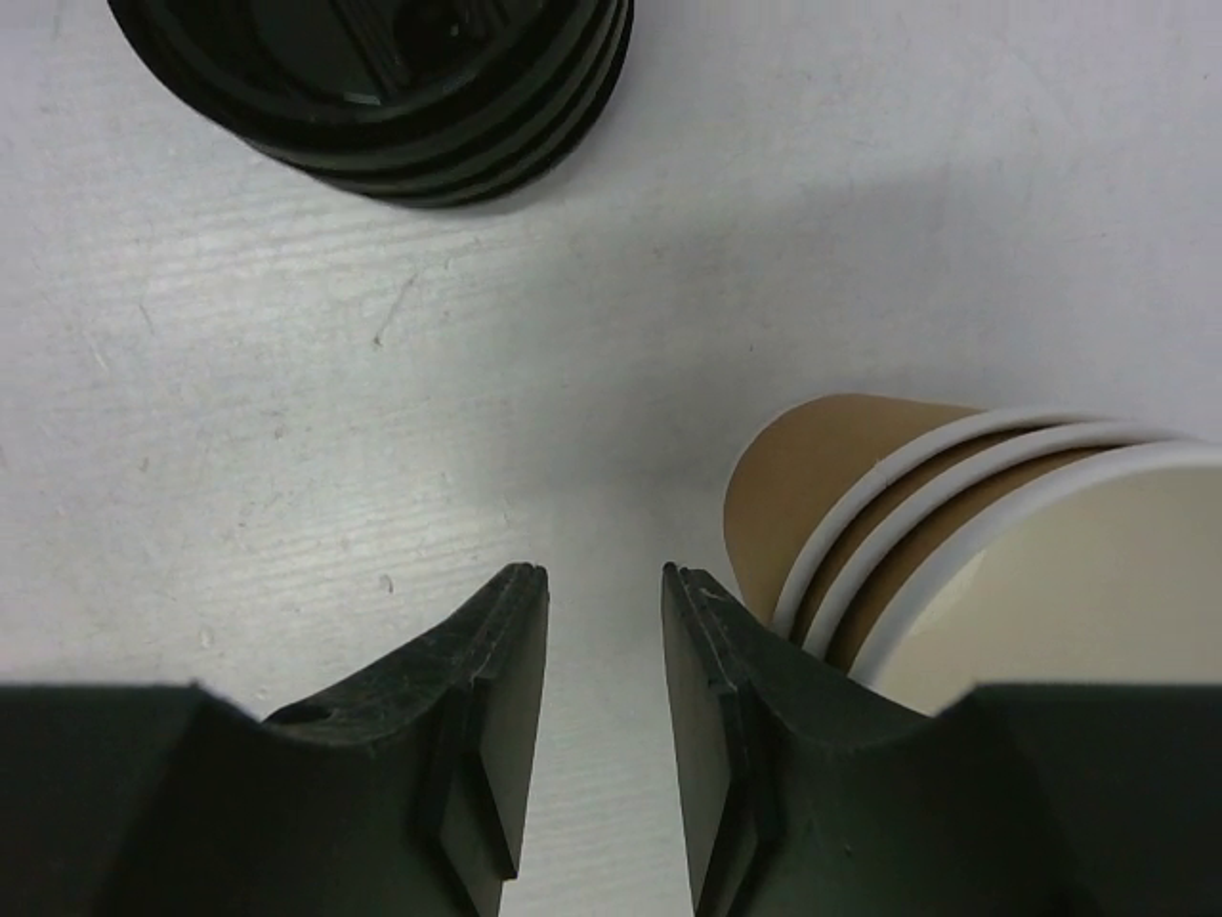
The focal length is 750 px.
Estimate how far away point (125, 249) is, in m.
0.184
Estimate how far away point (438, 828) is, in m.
0.069
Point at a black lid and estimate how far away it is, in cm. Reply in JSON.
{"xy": [430, 104], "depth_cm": 12.3}
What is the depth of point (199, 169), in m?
0.181
